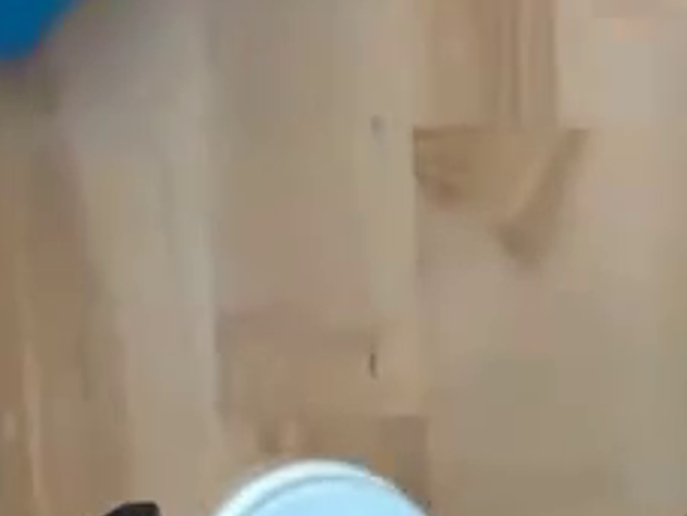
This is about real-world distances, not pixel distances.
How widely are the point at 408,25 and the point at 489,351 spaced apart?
0.081 meters

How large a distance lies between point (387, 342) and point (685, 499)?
0.280 ft

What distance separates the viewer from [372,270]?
23.2 centimetres

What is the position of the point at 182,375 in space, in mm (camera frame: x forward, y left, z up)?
(218, 36, -27)

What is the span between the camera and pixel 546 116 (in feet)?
0.814

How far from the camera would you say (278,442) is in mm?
219

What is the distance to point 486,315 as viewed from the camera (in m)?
0.235

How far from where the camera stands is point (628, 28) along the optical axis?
10.14 inches

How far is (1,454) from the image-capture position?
0.206m

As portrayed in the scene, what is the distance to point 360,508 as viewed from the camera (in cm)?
14.8

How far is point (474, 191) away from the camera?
0.240m

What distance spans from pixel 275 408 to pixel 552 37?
0.381 feet

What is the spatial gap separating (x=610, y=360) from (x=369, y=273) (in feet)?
0.211

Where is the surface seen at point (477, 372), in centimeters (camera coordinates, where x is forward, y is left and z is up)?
(23.2, -3.2, -2.8)

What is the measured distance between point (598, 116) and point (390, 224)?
0.062 meters

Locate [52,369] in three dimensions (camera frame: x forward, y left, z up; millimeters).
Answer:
(212, 64, -25)

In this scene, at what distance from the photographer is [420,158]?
0.239 meters

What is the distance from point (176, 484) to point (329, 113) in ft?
0.307
